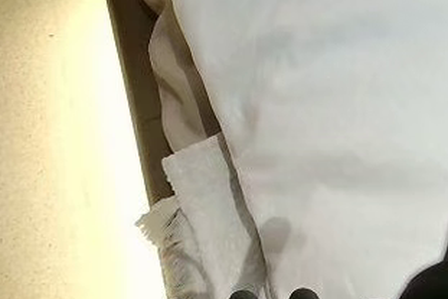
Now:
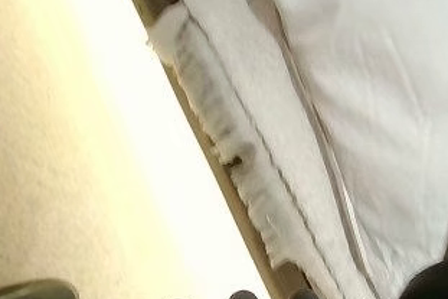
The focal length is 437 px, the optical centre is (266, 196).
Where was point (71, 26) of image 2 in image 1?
[92, 181]
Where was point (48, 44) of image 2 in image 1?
[65, 195]
